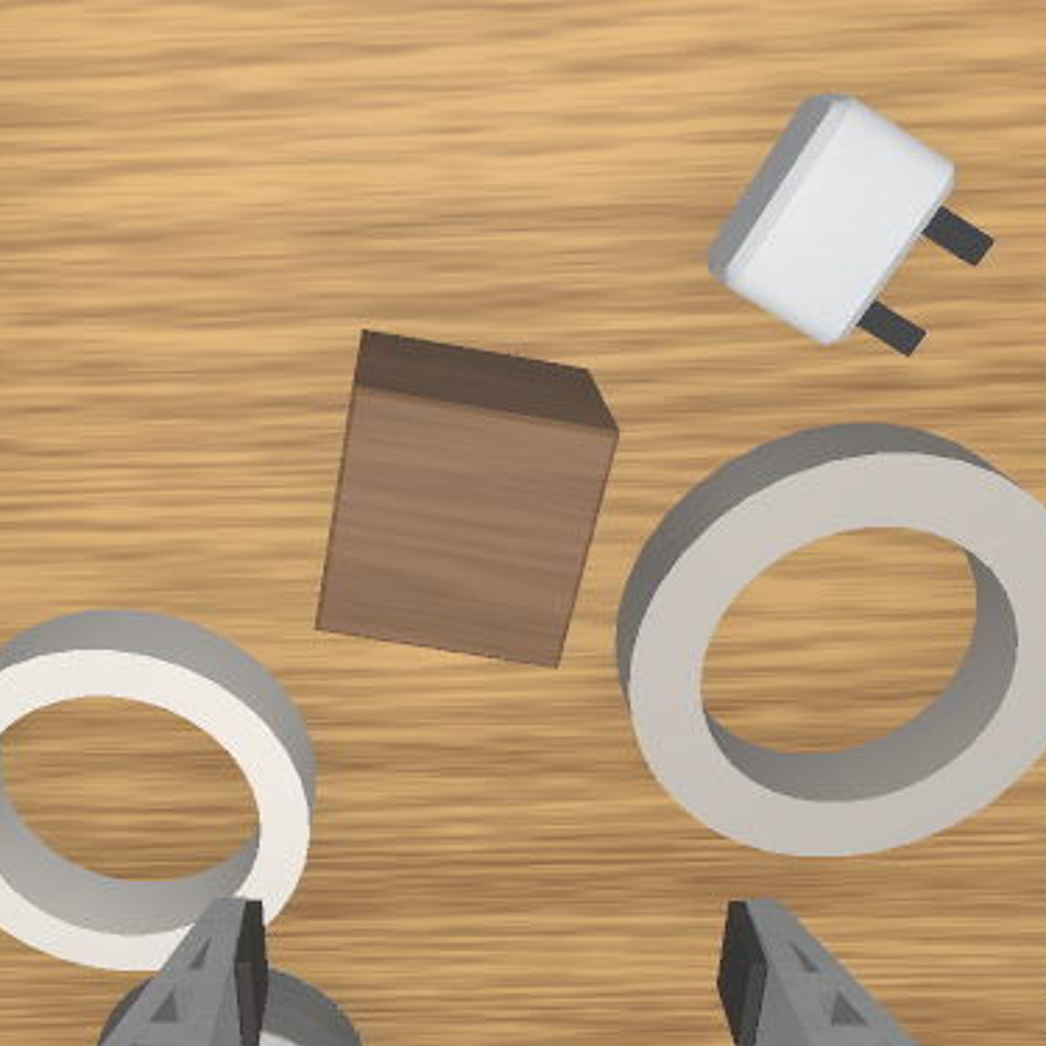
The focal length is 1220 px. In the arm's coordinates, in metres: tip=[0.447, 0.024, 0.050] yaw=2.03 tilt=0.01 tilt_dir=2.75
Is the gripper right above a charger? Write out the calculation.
Charger: pixel (838, 221)
Going straight down, the gripper lands at: (467, 643)
Offset right in the image ≈ 0.075 m
Offset up in the image ≈ 0.081 m
Image right, in the arm's axes = (cos(yaw), sin(yaw)) = (cos(2.03), sin(2.03)) = (-0.443, 0.896)
Image up, in the arm's axes = (-sin(yaw), cos(yaw)) = (-0.896, -0.443)
Move = offset right · image right + offset up · image up = 0.075 · (-0.443, 0.896) + 0.081 · (-0.896, -0.443) = (-0.106, 0.031) m
New position = tip + move = (0.447, 0.024) + (-0.106, 0.031) = (0.341, 0.055) m
Distance to move = √((-0.106)² + 0.031²) = 0.110 m
Lined up (within 0.02 m)? 0.110 ≥ 0.02, so no
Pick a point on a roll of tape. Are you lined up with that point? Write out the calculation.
Roll of tape: pixel (938, 743)
Going straight down, the gripper lands at: (467, 643)
Offset right in the image ≈ 0.124 m
Offset up in the image ≈ -0.049 m
Image right, in the arm's axes = (cos(yaw), sin(yaw)) = (cos(2.03), sin(2.03)) = (-0.443, 0.896)
Image up, in the arm's axes = (-sin(yaw), cos(yaw)) = (-0.896, -0.443)
Move = offset right · image right + offset up · image up = 0.124 · (-0.443, 0.896) + (-0.049) · (-0.896, -0.443) = (-0.011, 0.133) m
New position = tip + move = (0.447, 0.024) + (-0.011, 0.133) = (0.436, 0.157) m
Distance to move = √((-0.011)² + 0.133²) = 0.133 m
Lined up (within 0.02 m)? 0.133 ≥ 0.02, so no
